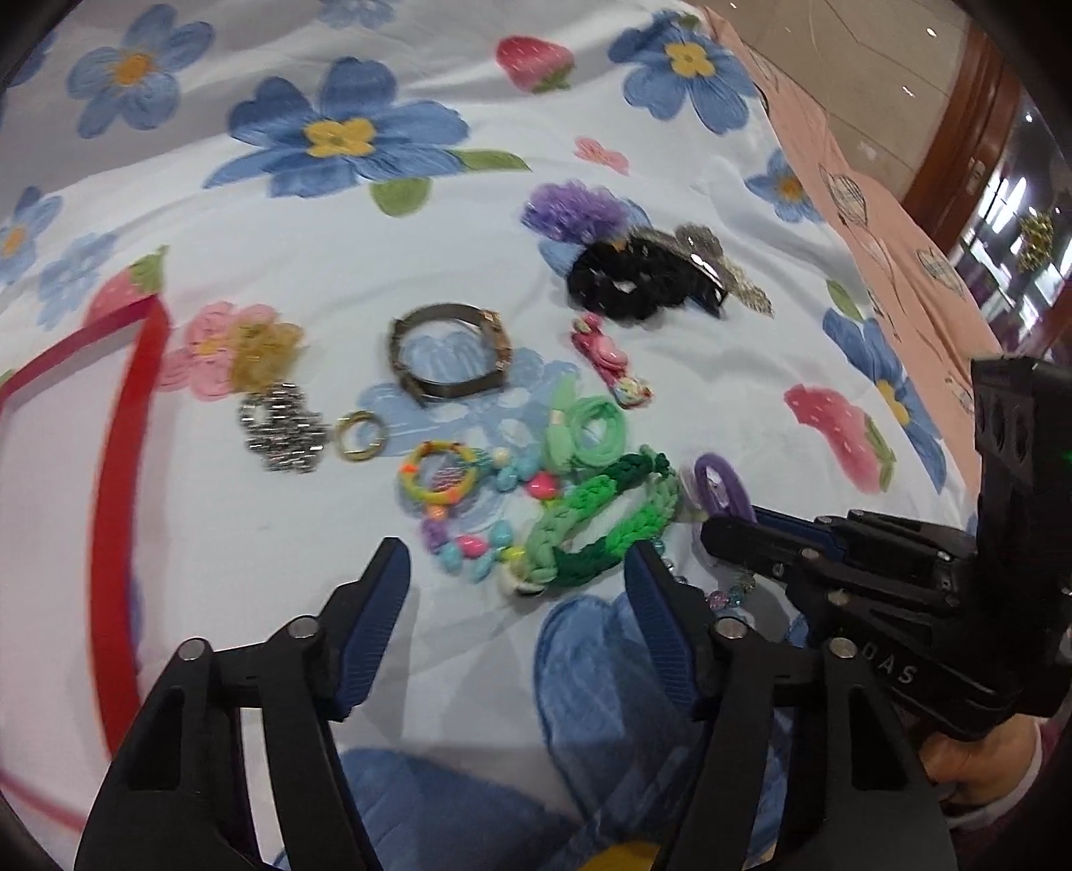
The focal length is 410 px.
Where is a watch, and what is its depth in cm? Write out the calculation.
Position in the image: (482, 319)
Opposite edges: (390, 364), (508, 336)
Apparent span = √((508 − 390)² + (364 − 336)²) = 121 px
Actual span ≈ 5.9 cm
Depth = focal length × actual span / apparent span = 410 × 5.9 / 121 = 20.0 cm
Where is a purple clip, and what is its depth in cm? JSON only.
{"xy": [720, 491], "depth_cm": 16.1}
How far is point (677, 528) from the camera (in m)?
0.167
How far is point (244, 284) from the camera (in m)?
0.211
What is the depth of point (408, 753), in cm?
10.1
